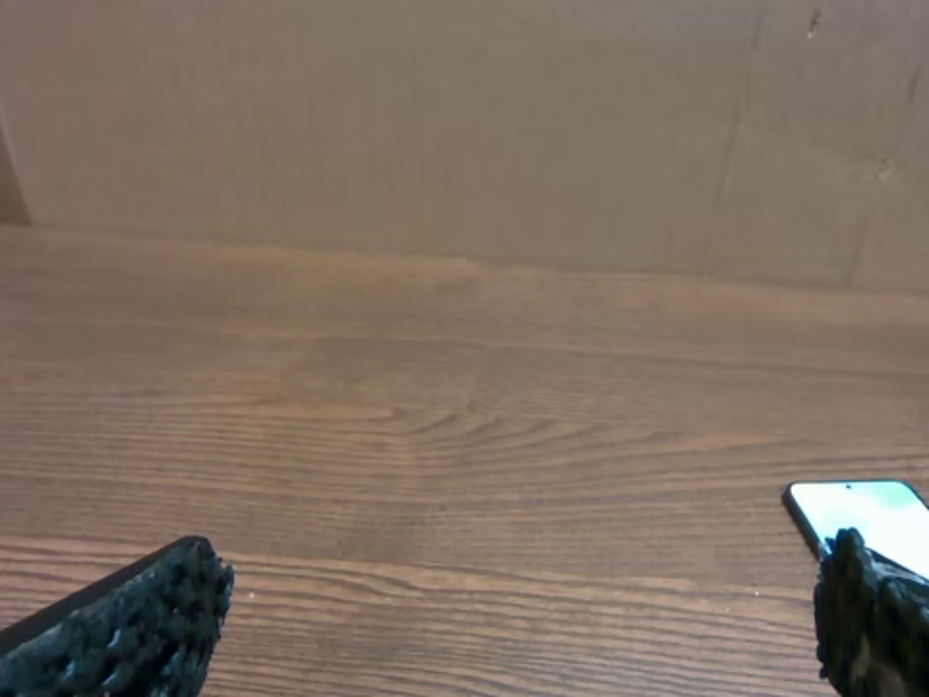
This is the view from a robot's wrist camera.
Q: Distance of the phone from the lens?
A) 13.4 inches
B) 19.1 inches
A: A
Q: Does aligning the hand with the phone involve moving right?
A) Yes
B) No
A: A
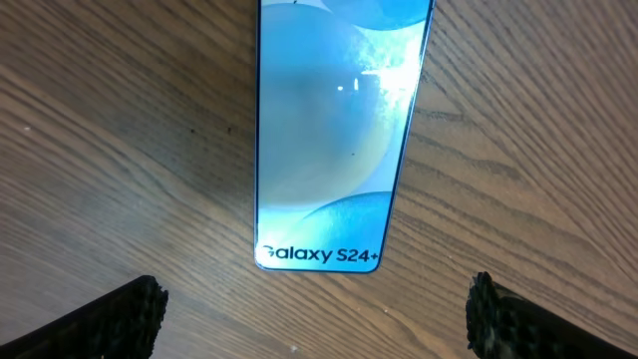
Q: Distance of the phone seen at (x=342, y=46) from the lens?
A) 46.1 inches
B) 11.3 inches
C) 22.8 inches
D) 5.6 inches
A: D
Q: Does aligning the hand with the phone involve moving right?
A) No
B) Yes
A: B
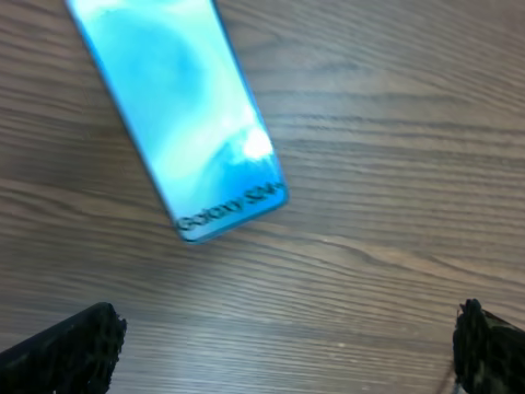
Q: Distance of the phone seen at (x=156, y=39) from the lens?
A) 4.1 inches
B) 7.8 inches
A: B
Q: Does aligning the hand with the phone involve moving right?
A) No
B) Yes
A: A
